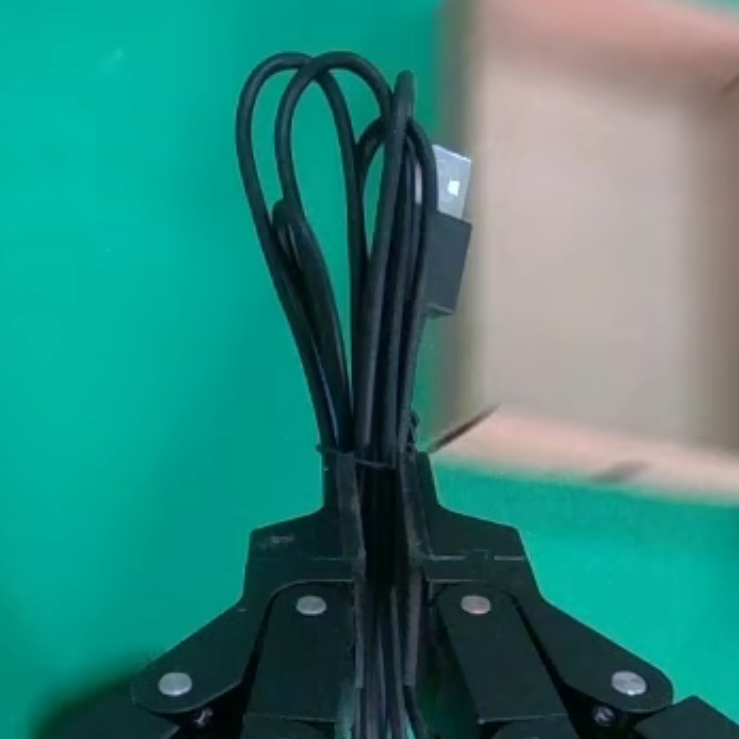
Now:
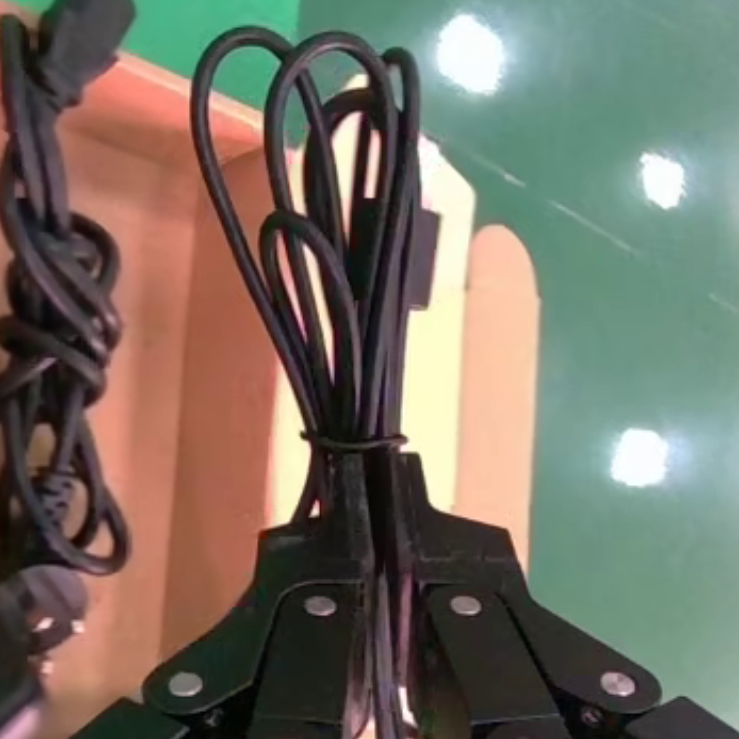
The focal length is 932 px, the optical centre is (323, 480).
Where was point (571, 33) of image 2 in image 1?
out of view
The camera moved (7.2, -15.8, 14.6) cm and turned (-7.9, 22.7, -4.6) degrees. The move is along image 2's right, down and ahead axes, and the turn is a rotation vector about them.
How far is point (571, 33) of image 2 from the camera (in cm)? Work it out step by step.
Match in image 1: out of view, so can't triangulate
Depth by eye ≈ 57.7 cm
